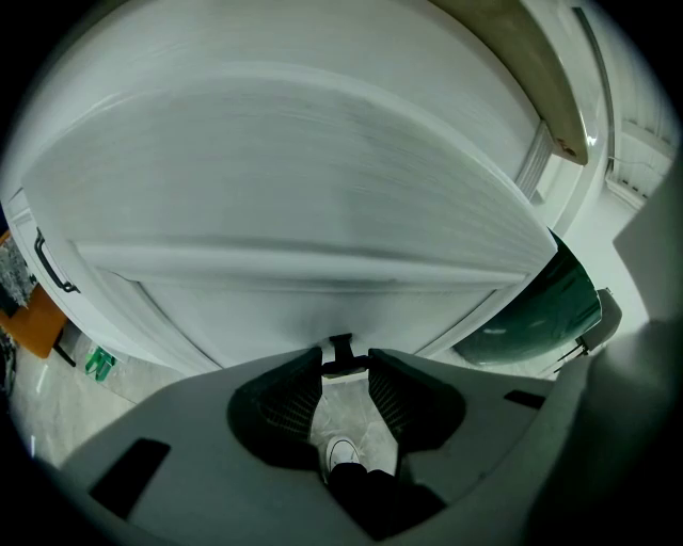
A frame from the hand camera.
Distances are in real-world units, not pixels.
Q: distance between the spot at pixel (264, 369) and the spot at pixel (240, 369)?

about 11 millimeters

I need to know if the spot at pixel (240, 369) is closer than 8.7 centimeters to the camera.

yes

